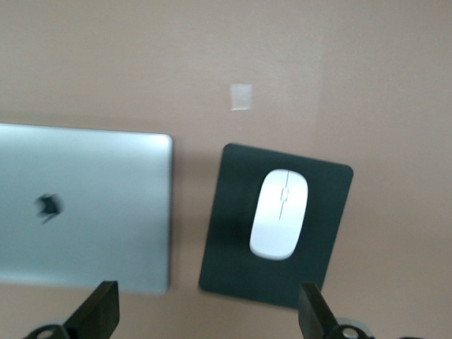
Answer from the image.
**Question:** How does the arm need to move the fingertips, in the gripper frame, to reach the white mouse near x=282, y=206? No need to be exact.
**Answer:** Right: 75 millimeters, then up: 4 millimeters, then forward: 212 millimeters.

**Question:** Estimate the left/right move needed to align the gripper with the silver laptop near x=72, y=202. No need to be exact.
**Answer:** Left: 185 millimeters.

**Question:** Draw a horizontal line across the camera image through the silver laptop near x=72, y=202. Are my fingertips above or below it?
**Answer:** Below.

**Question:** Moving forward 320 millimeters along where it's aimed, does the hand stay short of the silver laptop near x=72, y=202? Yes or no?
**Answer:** No.

